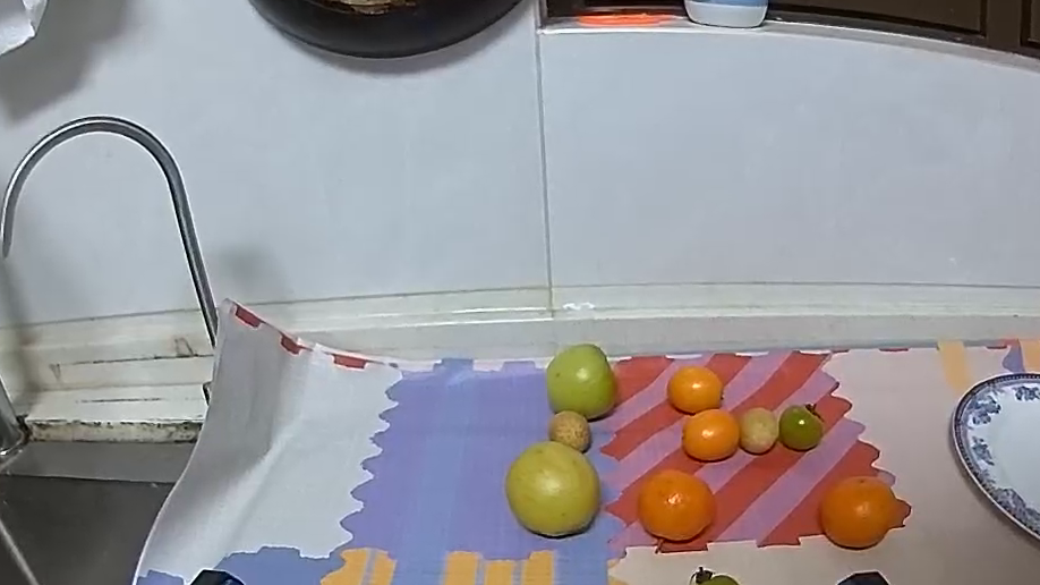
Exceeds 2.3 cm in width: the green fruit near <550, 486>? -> yes
